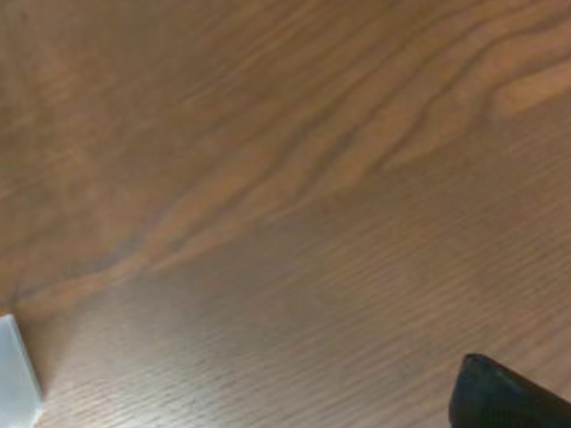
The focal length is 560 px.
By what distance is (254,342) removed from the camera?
1.120 ft

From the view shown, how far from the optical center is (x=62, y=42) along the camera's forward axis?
319 mm

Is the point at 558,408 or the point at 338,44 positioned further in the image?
the point at 338,44

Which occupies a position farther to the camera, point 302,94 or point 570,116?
point 570,116

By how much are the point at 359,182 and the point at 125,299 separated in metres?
0.157

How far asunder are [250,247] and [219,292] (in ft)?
0.107

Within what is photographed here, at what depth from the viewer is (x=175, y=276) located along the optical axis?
333 millimetres

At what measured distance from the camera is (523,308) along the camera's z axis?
1.188 feet

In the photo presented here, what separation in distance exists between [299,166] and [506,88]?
0.130 m

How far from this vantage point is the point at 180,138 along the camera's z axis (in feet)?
1.086

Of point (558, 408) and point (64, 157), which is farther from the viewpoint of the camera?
point (64, 157)

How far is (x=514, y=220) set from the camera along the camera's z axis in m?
0.360

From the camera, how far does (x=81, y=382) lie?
12.90 inches

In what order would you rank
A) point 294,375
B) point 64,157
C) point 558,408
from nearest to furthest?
1. point 558,408
2. point 64,157
3. point 294,375

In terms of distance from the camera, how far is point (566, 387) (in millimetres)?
367

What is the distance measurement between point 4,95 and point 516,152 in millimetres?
309

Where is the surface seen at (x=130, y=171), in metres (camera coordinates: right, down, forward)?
(-0.094, -0.025, 0.327)

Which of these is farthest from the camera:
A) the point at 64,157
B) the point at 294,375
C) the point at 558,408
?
the point at 294,375

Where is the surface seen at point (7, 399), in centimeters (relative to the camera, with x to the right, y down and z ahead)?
(-14.8, 10.1, 28.2)

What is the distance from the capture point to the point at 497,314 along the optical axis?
0.360m

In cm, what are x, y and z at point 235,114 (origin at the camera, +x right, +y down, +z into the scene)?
(-3.1, -6.0, 33.5)

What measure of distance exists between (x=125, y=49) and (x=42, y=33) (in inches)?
2.06

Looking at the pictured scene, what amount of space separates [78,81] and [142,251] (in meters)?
0.110
